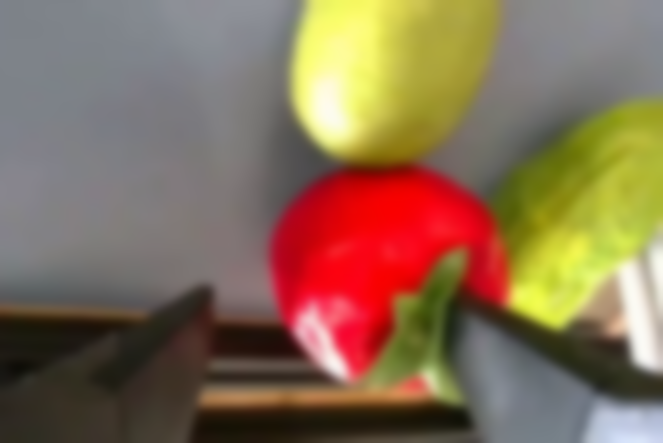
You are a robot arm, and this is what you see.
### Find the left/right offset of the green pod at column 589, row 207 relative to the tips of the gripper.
Seen from the wrist camera, the green pod at column 589, row 207 is offset from the fingertips by 86 millimetres right.

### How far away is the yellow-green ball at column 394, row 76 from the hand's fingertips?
The gap from the gripper tips to the yellow-green ball at column 394, row 76 is around 58 millimetres.

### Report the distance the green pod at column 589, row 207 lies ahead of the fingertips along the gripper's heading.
The green pod at column 589, row 207 lies ahead of the gripper tips, along the gripper axis, by 29 millimetres.

